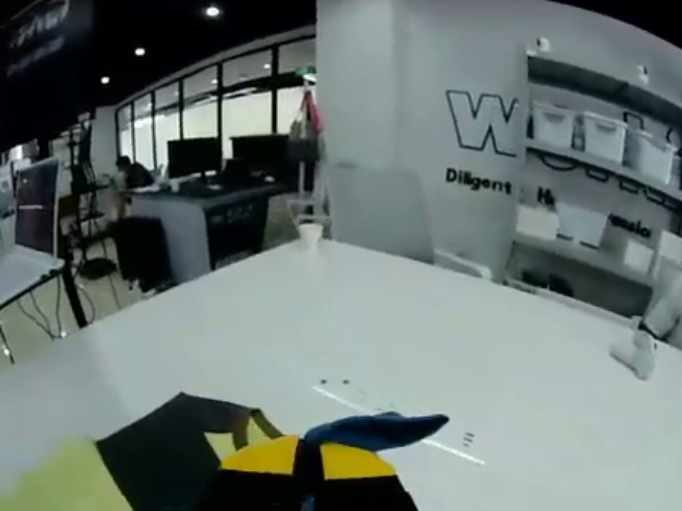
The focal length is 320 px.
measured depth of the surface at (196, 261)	223 cm
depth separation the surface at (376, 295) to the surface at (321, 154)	186 cm
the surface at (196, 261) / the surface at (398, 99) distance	197 cm
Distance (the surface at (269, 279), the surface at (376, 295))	26 cm
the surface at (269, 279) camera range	79 cm
